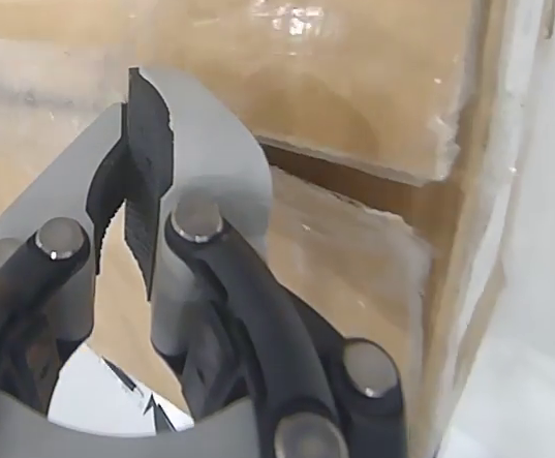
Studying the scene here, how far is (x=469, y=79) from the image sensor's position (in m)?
0.106

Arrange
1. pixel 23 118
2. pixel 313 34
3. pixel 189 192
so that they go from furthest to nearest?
1. pixel 23 118
2. pixel 313 34
3. pixel 189 192

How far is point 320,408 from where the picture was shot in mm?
72

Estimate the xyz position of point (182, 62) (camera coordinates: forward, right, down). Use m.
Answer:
(0.133, -0.026, -0.045)

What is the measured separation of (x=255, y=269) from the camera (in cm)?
8.3

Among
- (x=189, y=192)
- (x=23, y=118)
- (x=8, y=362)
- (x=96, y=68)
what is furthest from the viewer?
(x=23, y=118)

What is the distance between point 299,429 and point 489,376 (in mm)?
284

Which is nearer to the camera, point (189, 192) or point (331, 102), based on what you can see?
point (189, 192)

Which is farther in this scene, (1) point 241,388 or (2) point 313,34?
(2) point 313,34

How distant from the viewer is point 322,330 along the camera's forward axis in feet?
0.283

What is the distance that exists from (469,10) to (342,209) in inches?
1.93

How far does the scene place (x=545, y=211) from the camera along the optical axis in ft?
0.900

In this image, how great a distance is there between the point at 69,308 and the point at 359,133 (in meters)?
0.071

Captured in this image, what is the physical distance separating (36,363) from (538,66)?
0.813ft

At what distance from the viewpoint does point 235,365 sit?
0.080 metres

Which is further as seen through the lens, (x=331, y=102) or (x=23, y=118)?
(x=23, y=118)

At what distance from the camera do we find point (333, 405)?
7.4 centimetres

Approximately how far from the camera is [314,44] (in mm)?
114

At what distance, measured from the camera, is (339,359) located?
0.269 ft

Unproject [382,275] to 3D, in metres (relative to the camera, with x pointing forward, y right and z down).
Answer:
(0.125, 0.022, 0.010)

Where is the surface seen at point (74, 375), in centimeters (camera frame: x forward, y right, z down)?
(171.2, -68.5, 51.0)

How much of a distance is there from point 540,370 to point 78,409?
1738 mm

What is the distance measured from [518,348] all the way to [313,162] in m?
0.226
